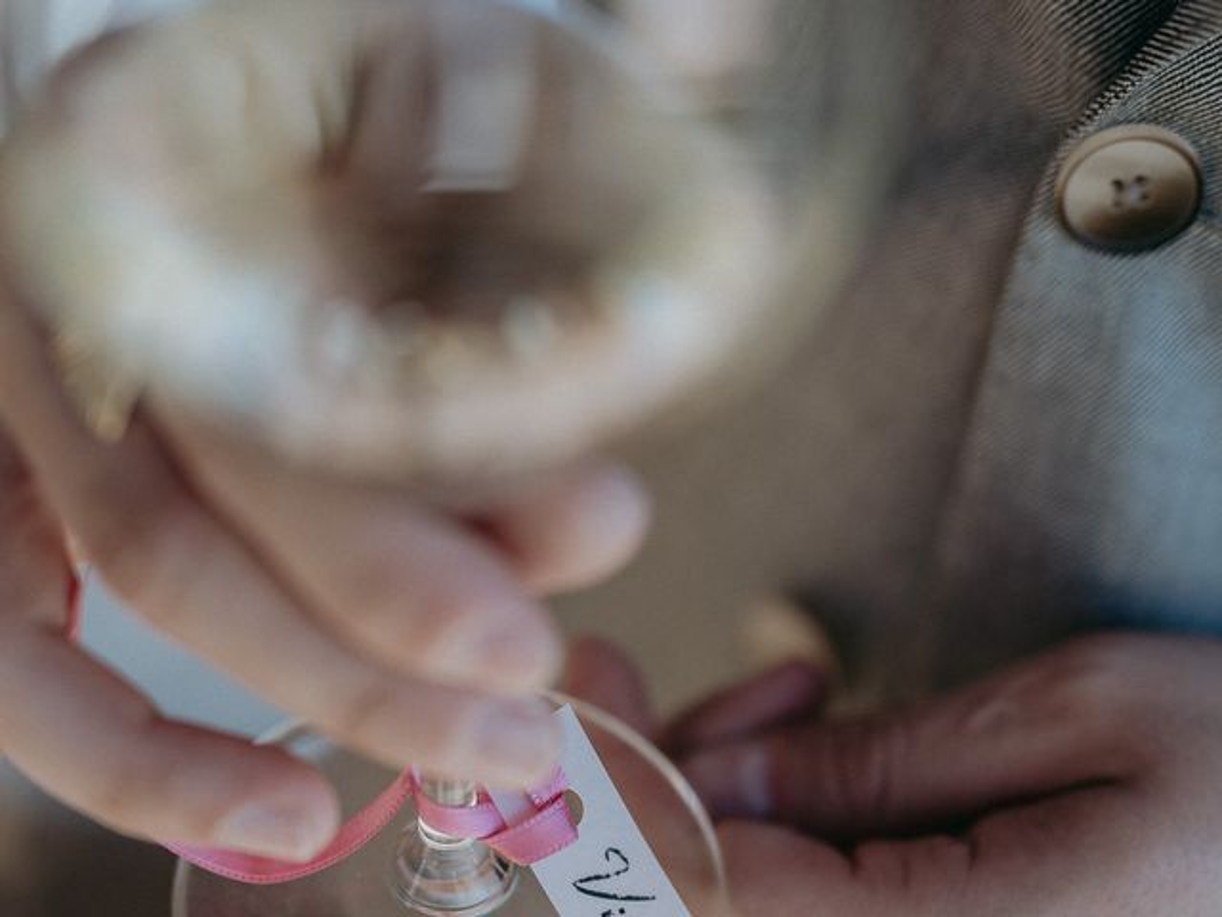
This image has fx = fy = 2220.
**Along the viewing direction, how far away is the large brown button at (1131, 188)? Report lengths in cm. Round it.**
31 centimeters

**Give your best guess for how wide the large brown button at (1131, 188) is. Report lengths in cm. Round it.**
2 centimeters

